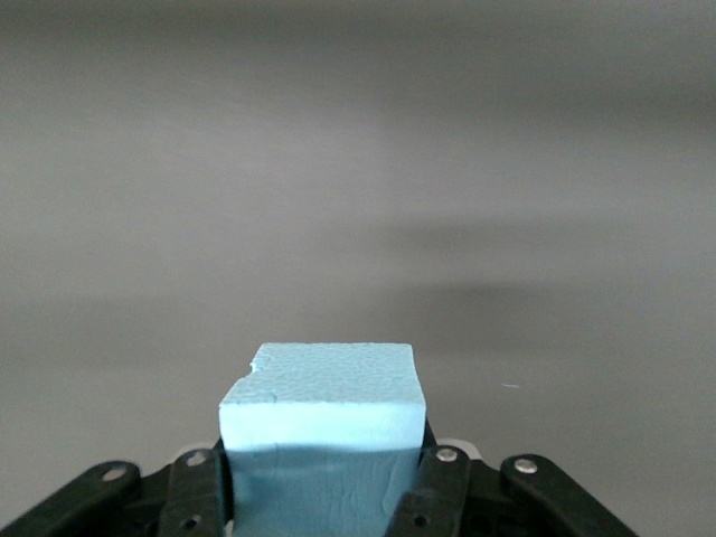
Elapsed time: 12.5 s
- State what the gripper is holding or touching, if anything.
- The gripper is holding a light blue block that looks like foam.
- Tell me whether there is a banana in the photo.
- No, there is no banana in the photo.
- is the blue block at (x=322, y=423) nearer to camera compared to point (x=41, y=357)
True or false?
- True
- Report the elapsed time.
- 12.5 s
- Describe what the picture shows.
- A black gripper holds a light blue, foam-like block with a chipped corner in front of a plain grey surface.
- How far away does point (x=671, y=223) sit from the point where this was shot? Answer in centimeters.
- I'd say 41.9 centimetres.
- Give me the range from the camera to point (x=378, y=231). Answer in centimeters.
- Depth: 41.9 centimetres.
